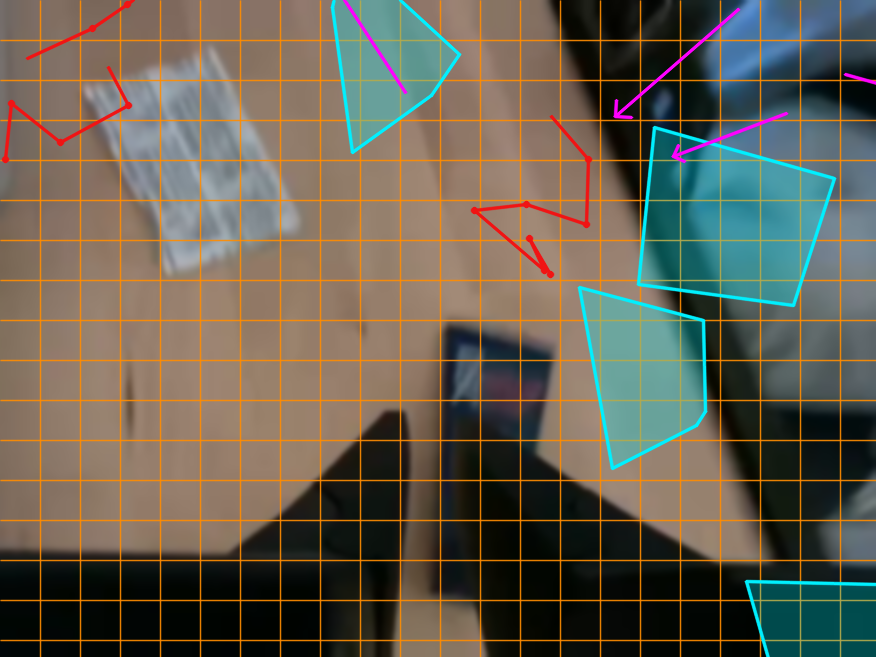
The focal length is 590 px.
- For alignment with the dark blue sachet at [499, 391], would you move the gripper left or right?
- right
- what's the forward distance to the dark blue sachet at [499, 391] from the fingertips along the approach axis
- approx. 10.6 cm
